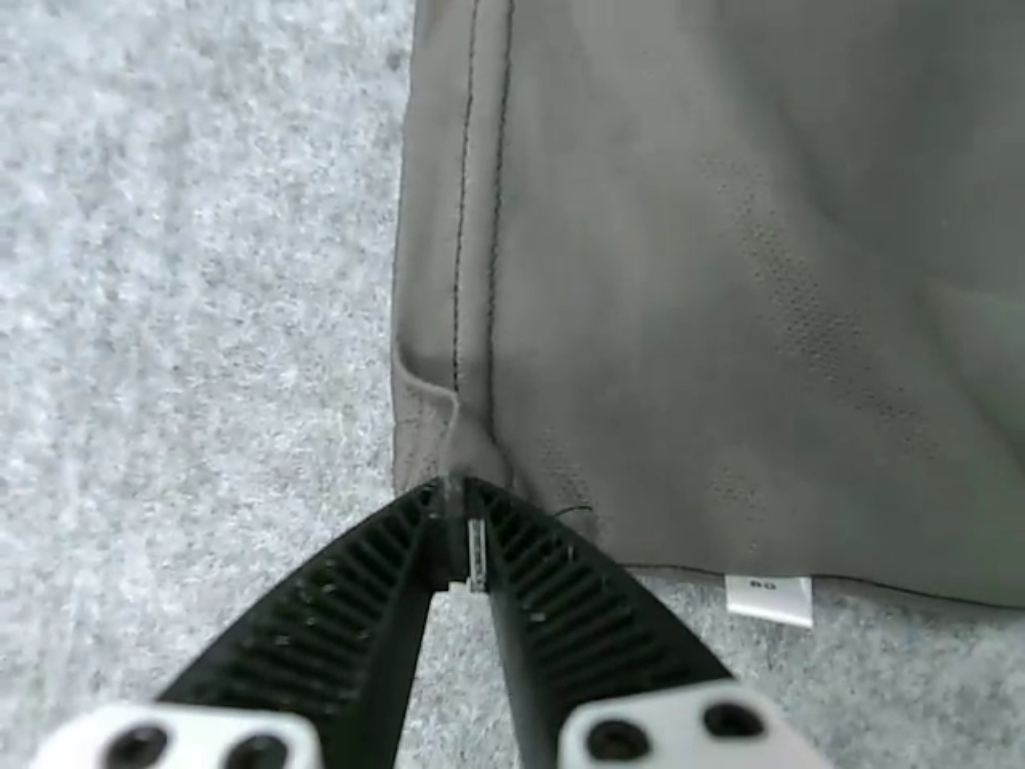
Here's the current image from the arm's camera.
Prompt: Length of the small white label (longest side) in m?
Response: Approx. 0.017 meters.

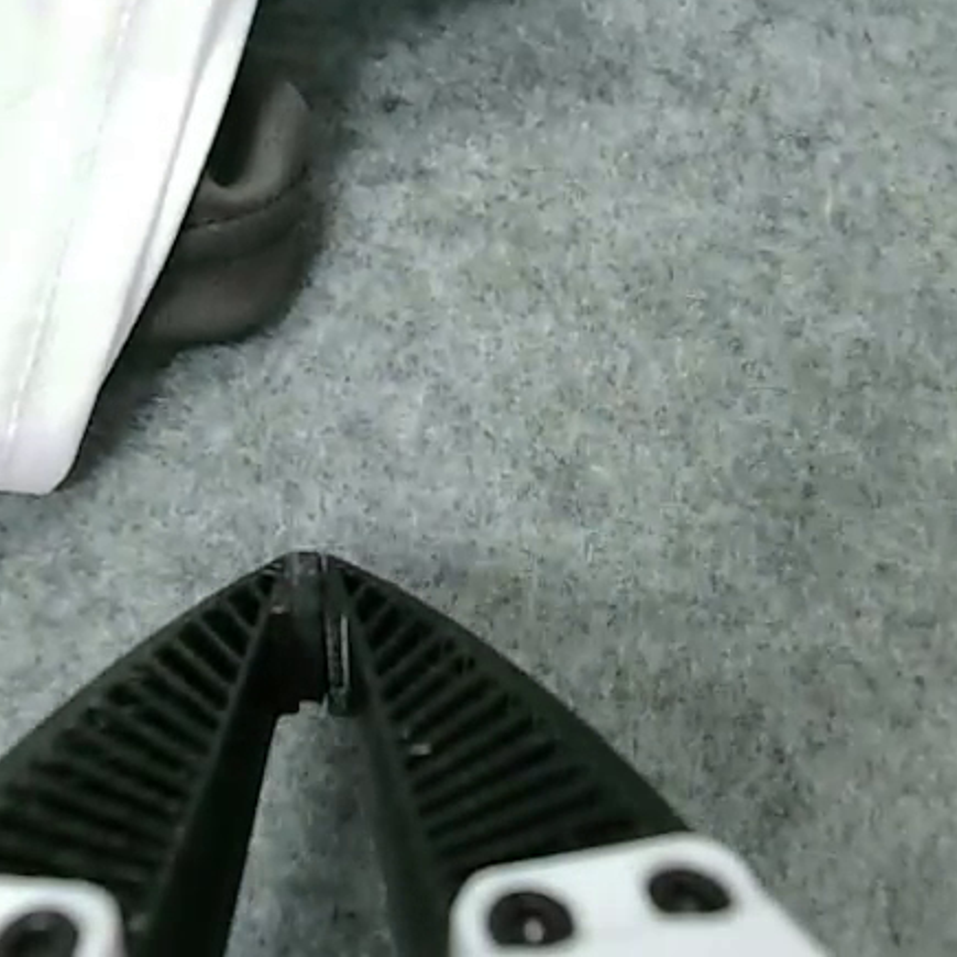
Prompt: Length of the dark rumpled garment (longest side) in m?
Response: Approx. 0.041 meters.

